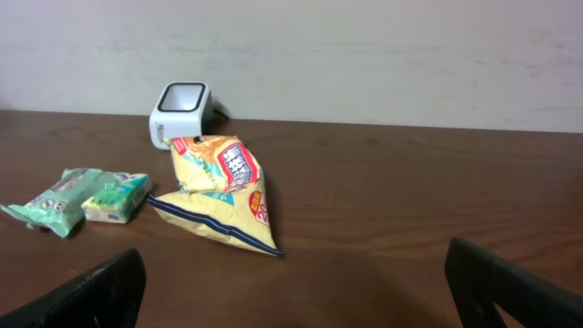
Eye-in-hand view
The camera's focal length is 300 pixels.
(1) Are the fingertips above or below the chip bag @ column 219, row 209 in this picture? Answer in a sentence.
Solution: In the picture, the fingertips are below the chip bag @ column 219, row 209.
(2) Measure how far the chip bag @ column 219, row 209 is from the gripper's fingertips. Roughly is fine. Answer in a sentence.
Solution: The separation between the fingertips and the chip bag @ column 219, row 209 measures 19 centimeters.
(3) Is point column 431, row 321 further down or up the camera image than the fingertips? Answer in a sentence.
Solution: Point column 431, row 321 is further down in the camera image.
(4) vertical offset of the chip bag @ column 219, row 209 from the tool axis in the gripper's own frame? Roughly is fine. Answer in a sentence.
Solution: The TCP, moving up or down in the gripper's own frame to center on the chip bag @ column 219, row 209, needs to go 8 centimeters down.
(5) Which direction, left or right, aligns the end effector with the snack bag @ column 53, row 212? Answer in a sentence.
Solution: Relative to the end effector, the snack bag @ column 53, row 212 falls on the left.
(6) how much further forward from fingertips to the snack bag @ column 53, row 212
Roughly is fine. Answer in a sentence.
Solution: Counting only the direction the gripper points, the snack bag @ column 53, row 212 is ahead of the jaw tips by 20 centimeters.
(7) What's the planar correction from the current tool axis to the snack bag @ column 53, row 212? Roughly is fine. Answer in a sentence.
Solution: The sideways and vertical offset from the gripper's axis to the snack bag @ column 53, row 212 is 26 centimeters left and 11 centimeters down.
